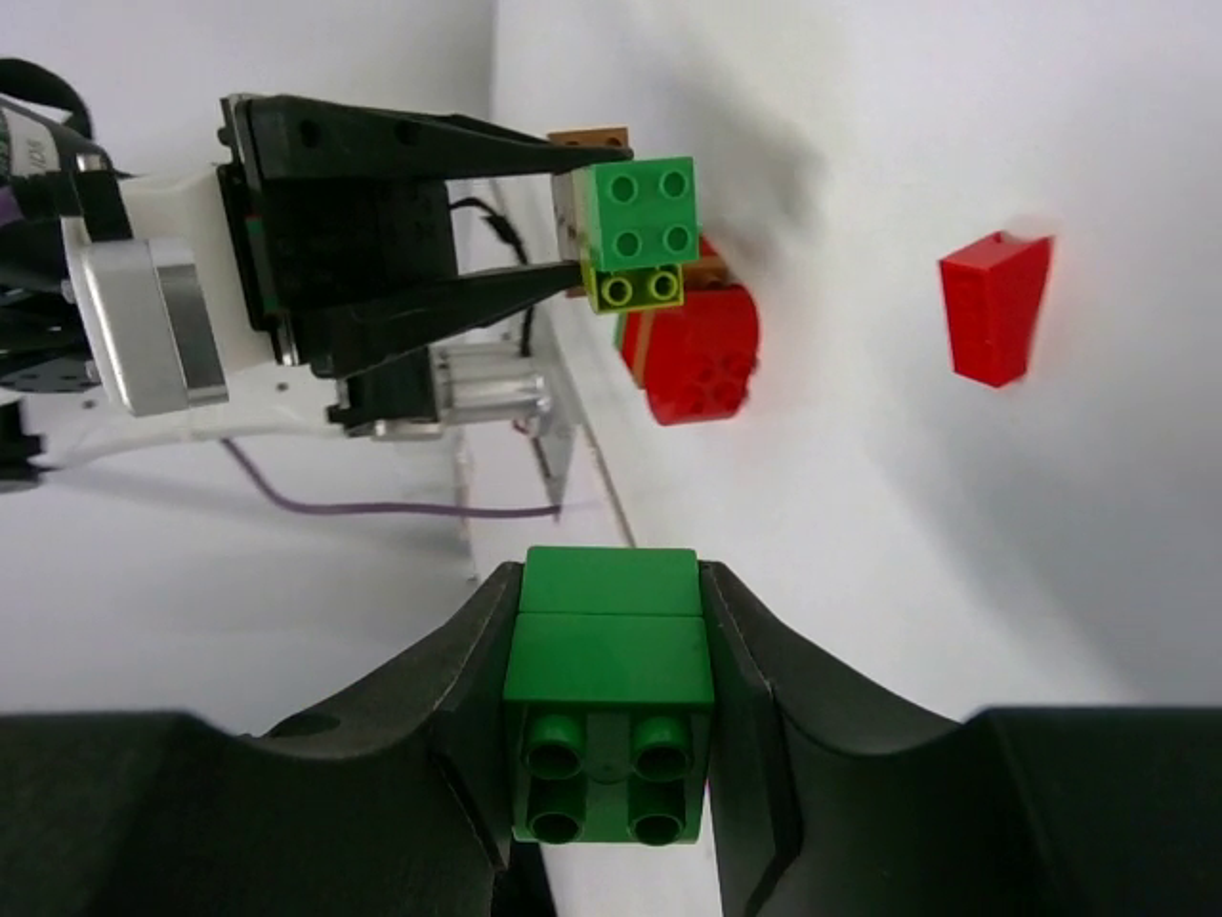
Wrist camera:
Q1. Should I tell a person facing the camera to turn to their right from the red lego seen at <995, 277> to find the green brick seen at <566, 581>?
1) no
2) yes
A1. 2)

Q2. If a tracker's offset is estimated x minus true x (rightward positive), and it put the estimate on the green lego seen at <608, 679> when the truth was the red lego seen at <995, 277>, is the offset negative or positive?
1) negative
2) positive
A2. 1)

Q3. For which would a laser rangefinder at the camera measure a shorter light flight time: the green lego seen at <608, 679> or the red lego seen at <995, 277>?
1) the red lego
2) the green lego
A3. 2)

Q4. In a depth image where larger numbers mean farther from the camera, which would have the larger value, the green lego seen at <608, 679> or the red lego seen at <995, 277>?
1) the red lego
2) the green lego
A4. 1)

